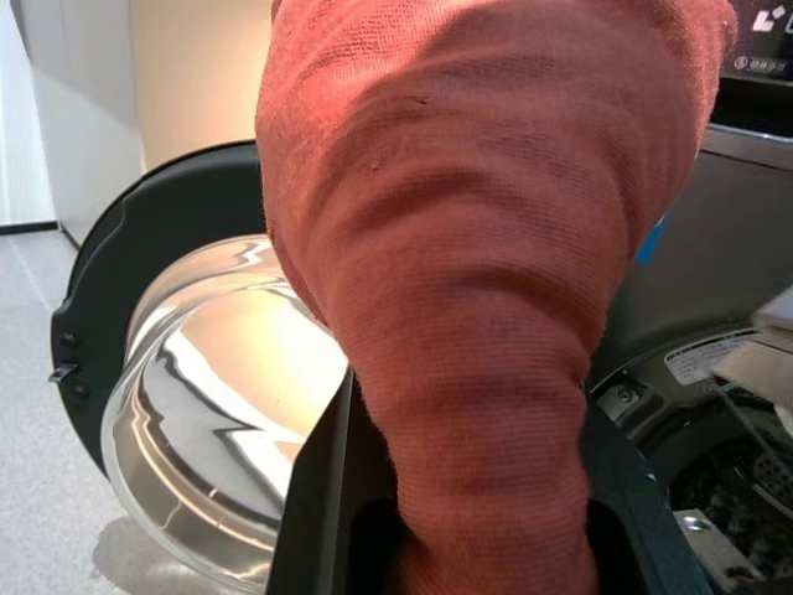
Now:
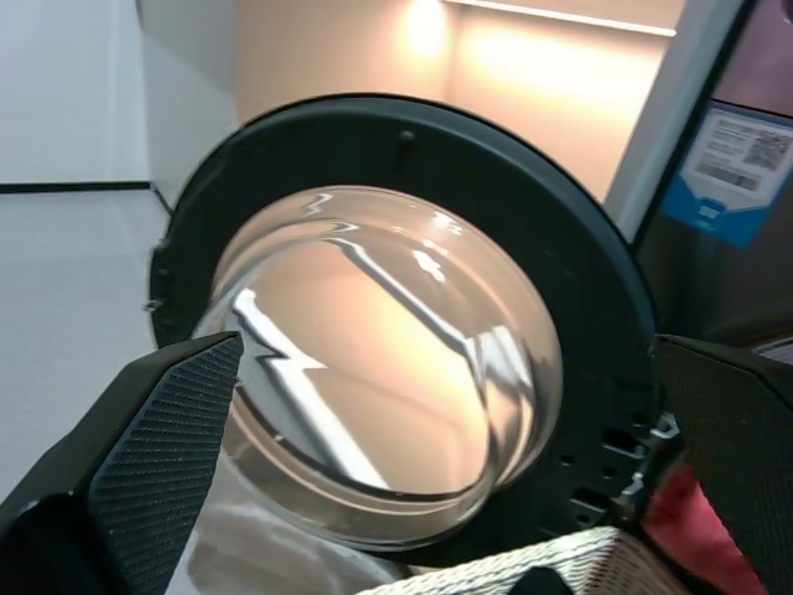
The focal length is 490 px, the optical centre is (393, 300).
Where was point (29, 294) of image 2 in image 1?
out of view
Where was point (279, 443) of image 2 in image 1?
[215, 500]
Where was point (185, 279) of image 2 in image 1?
[93, 342]
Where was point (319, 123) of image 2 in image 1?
[221, 173]
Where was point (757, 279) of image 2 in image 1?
[661, 293]
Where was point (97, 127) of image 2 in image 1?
out of view
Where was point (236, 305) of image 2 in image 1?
[150, 368]
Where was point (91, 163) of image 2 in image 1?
out of view
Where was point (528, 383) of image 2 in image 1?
hidden
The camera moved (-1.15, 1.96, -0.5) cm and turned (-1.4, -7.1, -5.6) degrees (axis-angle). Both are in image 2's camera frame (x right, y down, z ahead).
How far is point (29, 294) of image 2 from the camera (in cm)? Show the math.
In image 1: out of view, so can't triangulate
Depth by eye ≈ 102.5 cm
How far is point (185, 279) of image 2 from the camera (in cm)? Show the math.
In image 1: (93, 342)
Lens distortion: small
Corrected for the turn = (93, 342) rotated by (1.4, 7.1, 5.6) degrees = (169, 303)
Shift in y = 303 - 279 = 24 px
Pixels from centre = 303 - 300 = 3 px
Depth = (focal length × move down - pixels from centre × move ahead) / shift = (490 × 1.96 - 3 × (-0.5)) / 24 = (960.4 - (-1.5)) / 24 = 961.9 / 24 = 40.1 cm
